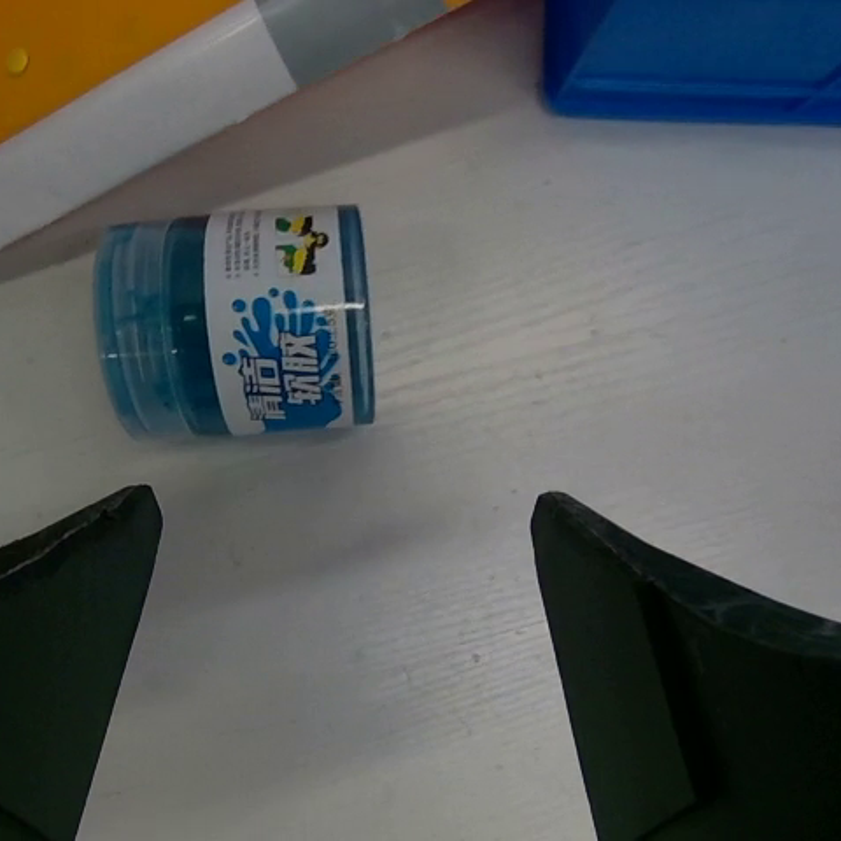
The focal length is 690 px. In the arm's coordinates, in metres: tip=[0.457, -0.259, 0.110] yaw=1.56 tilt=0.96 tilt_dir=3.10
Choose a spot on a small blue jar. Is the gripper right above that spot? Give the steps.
Small blue jar: pixel (233, 314)
Spot straight below the gripper: (341, 494)
Error right in the image ≈ -0.027 m
Error up in the image ≈ 0.047 m
Image right, in the arm's axes = (cos(yaw), sin(yaw)) = (cos(1.56), sin(1.56)) = (0.011, 1.000)
Image up, in the arm's axes = (-sin(yaw), cos(yaw)) = (-1.000, 0.011)
Move = error right × image right + error up × image up = -0.027 × (0.011, 1.000) + 0.047 × (-1.000, 0.011) = (-0.047, -0.026) m
Target = tip + move = (0.457, -0.259) + (-0.047, -0.026) = (0.410, -0.285) m
Length of the move = √((-0.047)² + (-0.026)²) = 0.054 m
Lined up (within 0.02 m)? 0.054 ≥ 0.02, so no
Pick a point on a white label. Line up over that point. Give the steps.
White label: pixel (272, 261)
Spot straight below the gripper: (341, 494)
Error right in the image ≈ -0.018 m
Error up in the image ≈ 0.060 m
Image right, in the arm's axes = (cos(yaw), sin(yaw)) = (cos(1.56), sin(1.56)) = (0.011, 1.000)
Image up, in the arm's axes = (-sin(yaw), cos(yaw)) = (-1.000, 0.011)
Move = error right × image right + error up × image up = -0.018 × (0.011, 1.000) + 0.060 × (-1.000, 0.011) = (-0.060, -0.017) m
Target = tip + move = (0.457, -0.259) + (-0.060, -0.017) = (0.397, -0.276) m
Length of the move = √((-0.060)² + (-0.017)²) = 0.062 m
Already lined up (within 0.02 m)? 0.062 ≥ 0.02, so no
